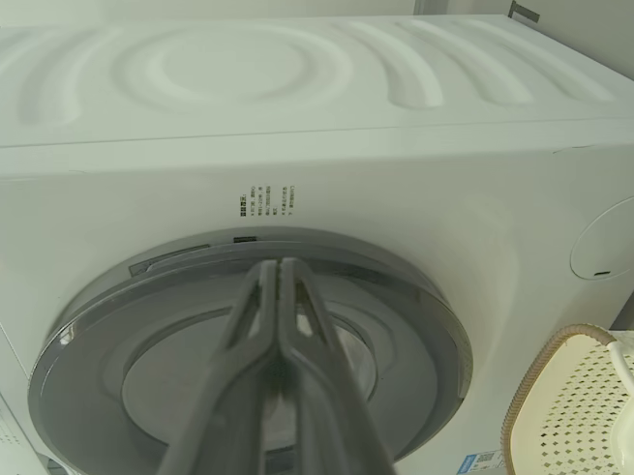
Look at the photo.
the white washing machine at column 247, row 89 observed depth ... 18.4 in
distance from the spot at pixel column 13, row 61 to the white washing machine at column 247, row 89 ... 10.9 in
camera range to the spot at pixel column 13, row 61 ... 19.5 in
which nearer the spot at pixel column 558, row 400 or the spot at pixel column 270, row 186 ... the spot at pixel column 270, row 186
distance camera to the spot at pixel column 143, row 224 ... 14.7 in
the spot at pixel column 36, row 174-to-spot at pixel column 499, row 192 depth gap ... 3.6 in
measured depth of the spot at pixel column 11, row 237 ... 14.0 in
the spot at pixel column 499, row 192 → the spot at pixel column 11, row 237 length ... 15.9 in
